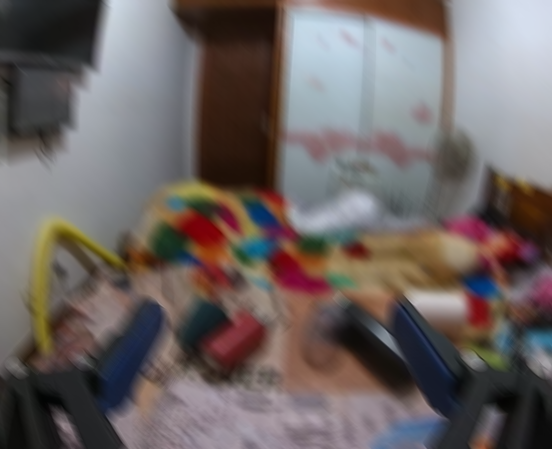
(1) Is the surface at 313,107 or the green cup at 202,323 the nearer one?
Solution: green cup at 202,323
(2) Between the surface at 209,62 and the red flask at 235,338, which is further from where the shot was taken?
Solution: surface at 209,62
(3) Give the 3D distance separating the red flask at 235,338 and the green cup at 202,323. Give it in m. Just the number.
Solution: 0.06
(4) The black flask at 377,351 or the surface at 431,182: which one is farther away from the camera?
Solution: surface at 431,182
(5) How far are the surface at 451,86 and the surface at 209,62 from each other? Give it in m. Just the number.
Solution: 2.46
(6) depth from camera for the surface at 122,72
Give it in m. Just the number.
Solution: 1.38
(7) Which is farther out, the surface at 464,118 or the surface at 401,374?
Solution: surface at 464,118
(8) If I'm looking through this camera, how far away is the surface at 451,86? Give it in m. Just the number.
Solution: 1.84
